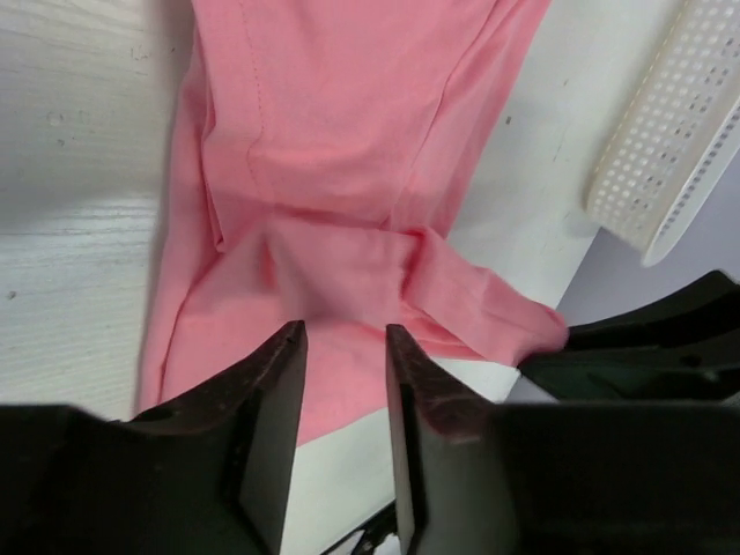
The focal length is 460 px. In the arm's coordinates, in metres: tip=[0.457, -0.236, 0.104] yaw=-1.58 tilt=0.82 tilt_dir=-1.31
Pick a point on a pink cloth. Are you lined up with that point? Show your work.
Pink cloth: pixel (335, 120)
Where the gripper would land if lowered straight down: (228, 246)
Gap right in the image ≈ 0.060 m
Gap up in the image ≈ 0.038 m
Image right, in the arm's axes = (cos(yaw), sin(yaw)) = (cos(-1.58), sin(-1.58)) = (-0.009, -1.000)
Image up, in the arm's axes = (-sin(yaw), cos(yaw)) = (1.000, -0.009)
Move = gap right * image right + gap up * image up = 0.060 * (-0.009, -1.000) + 0.038 * (1.000, -0.009) = (0.037, -0.060) m
Target = tip + move = (0.457, -0.236) + (0.037, -0.060) = (0.494, -0.296) m
Length of the move = sqrt(0.037^2 + (-0.060)^2) = 0.070 m
Lined up (within 0.02 m)? 0.070 >= 0.02, so no
